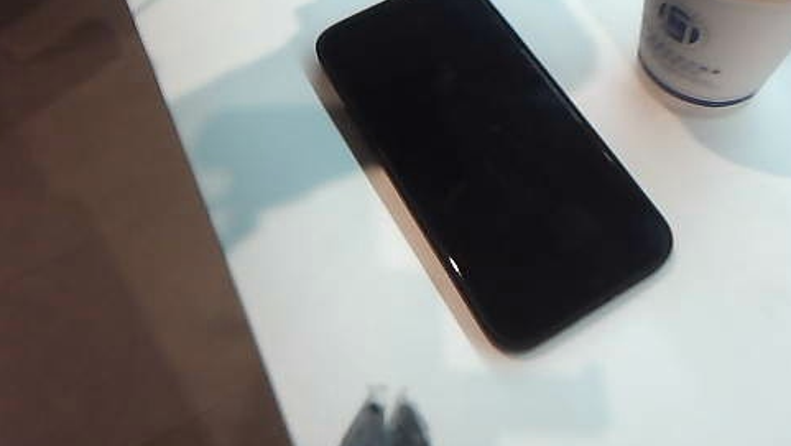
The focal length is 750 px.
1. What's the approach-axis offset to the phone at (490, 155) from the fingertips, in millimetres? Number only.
187
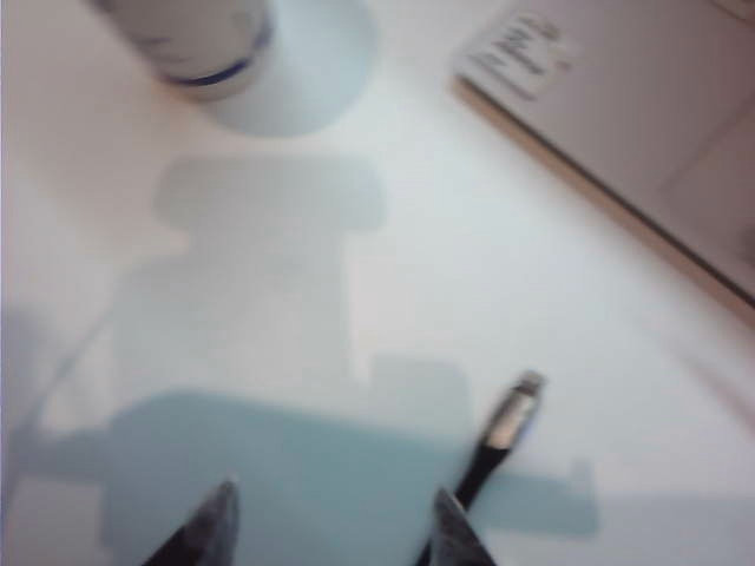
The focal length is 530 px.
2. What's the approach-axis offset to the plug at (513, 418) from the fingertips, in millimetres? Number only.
63
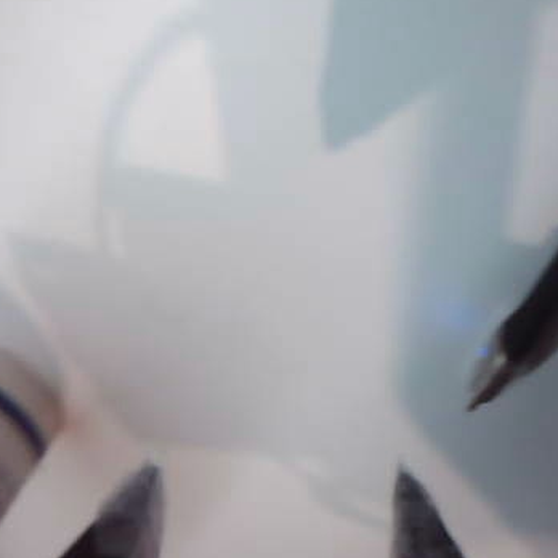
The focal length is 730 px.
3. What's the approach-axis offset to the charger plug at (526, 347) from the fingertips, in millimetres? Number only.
37
